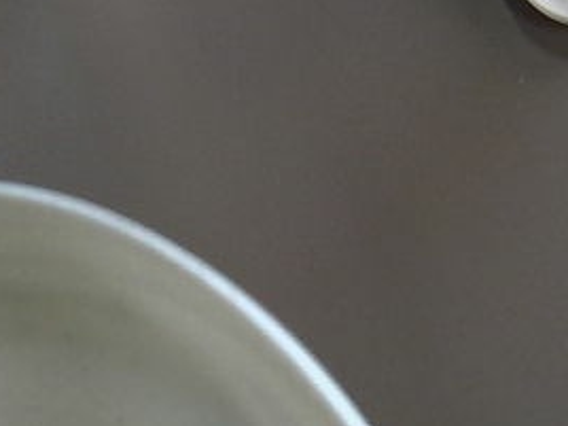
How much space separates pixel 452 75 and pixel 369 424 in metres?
0.149

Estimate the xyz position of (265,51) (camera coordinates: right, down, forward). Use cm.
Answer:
(-0.8, -7.4, 45.2)

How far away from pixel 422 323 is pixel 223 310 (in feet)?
0.770

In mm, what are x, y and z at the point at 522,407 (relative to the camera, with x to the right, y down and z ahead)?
(91, 74, 368)

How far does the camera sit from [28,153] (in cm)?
49.4

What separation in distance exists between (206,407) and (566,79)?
26.7 cm

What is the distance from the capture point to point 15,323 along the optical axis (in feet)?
0.619

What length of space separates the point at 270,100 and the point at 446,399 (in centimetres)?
15.6

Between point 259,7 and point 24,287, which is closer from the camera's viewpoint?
point 24,287

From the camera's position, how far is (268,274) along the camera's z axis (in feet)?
1.393

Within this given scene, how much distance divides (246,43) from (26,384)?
0.292 meters

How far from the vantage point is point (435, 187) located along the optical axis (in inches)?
15.89

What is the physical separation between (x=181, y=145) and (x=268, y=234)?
0.212 ft

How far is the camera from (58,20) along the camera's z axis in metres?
0.505

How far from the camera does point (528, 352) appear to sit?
37.2cm

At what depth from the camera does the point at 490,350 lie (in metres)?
0.378

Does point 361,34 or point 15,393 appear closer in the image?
point 15,393

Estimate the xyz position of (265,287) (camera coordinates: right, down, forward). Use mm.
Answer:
(-8, 32, 423)

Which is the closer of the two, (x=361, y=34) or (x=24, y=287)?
(x=24, y=287)

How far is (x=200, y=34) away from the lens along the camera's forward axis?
0.468 m

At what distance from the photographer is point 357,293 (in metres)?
0.406
